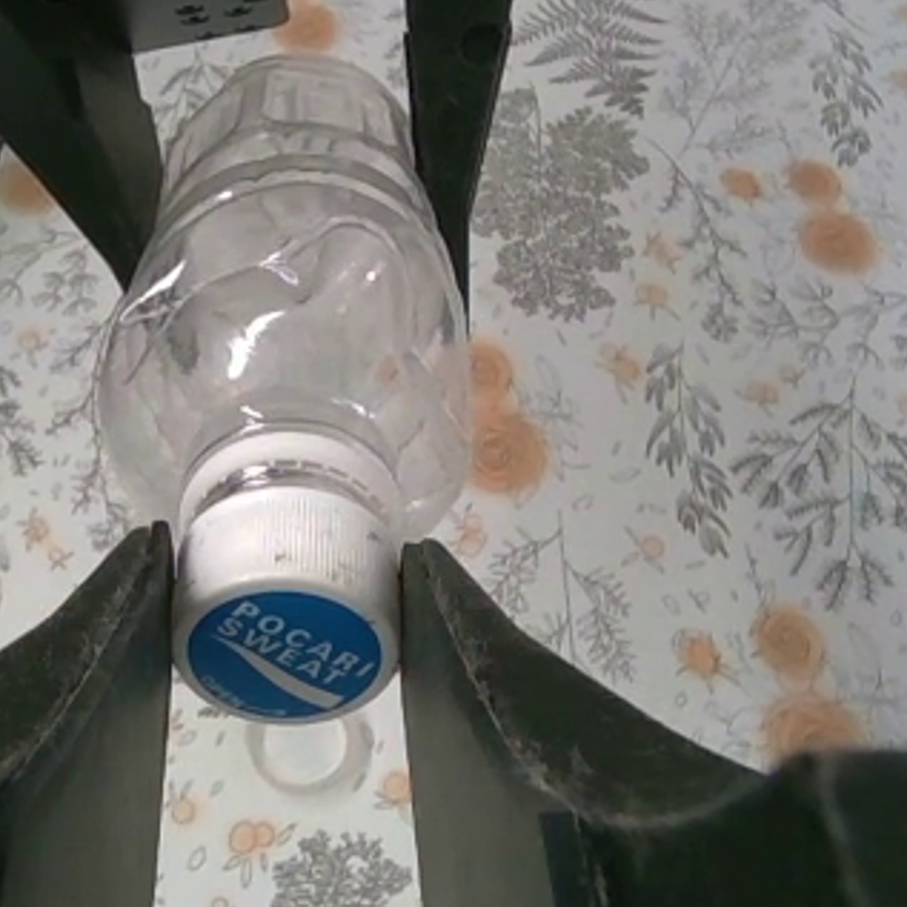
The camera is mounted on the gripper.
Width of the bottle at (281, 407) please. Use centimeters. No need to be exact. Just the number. 6
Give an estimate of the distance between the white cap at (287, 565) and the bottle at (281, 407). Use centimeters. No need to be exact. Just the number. 4
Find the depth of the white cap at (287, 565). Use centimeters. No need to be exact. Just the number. 14
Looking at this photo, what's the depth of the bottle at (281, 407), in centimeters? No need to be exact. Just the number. 17
